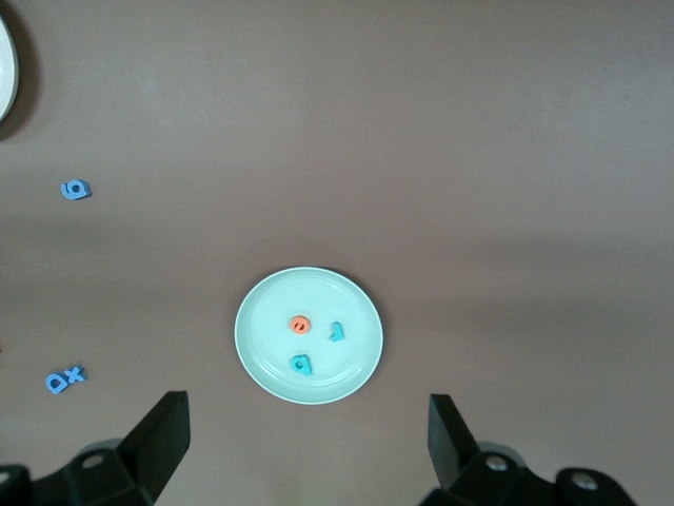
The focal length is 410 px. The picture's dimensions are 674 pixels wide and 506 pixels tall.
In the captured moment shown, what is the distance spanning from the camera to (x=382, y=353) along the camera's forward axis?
567mm

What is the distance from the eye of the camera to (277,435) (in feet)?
2.011

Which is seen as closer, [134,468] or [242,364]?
[134,468]

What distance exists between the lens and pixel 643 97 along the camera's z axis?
46.8cm

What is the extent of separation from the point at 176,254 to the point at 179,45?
0.264 m

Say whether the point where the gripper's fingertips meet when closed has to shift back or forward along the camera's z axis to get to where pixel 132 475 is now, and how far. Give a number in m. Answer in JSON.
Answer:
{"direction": "back", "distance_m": 0.053}

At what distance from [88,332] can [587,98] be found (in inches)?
28.91

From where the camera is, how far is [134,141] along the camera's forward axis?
1.720 feet

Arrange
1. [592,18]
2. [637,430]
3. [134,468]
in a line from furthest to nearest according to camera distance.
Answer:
[637,430] > [592,18] > [134,468]

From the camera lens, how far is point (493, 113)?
484 millimetres

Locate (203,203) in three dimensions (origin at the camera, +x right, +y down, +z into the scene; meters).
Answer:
(-0.179, -0.067, 0.537)

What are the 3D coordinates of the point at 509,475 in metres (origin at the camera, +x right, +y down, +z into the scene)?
(0.042, 0.054, 0.099)

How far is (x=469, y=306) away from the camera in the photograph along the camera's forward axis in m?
0.542

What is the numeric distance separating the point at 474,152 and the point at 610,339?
12.27 inches

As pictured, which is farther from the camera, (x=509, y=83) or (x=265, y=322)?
(x=265, y=322)

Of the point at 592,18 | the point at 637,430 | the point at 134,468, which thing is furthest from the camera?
the point at 637,430

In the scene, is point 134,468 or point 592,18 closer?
point 134,468

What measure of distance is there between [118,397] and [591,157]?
29.04 inches

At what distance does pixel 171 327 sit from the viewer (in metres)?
0.584

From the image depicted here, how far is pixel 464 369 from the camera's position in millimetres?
564

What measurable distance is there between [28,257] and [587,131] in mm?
758

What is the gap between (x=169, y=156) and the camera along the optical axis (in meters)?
0.525

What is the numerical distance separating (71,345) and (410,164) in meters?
0.556

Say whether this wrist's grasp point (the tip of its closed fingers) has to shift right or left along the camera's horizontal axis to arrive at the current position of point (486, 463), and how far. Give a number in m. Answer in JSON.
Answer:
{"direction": "right", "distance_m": 0.049}

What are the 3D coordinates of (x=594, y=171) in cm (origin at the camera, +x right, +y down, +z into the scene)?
(30.9, -10.1, 49.0)

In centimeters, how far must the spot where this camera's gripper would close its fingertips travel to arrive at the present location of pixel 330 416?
46.9

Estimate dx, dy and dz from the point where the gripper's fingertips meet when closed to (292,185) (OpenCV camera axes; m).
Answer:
(-0.050, -0.149, 0.358)
